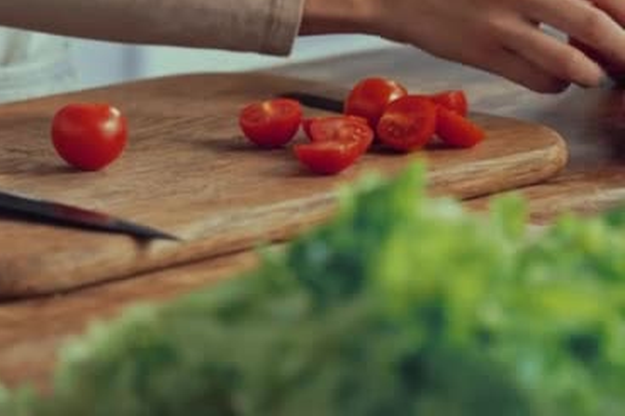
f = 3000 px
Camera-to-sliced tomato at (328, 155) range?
about 5.5 ft
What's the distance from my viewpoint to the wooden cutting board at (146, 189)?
about 5.5 ft
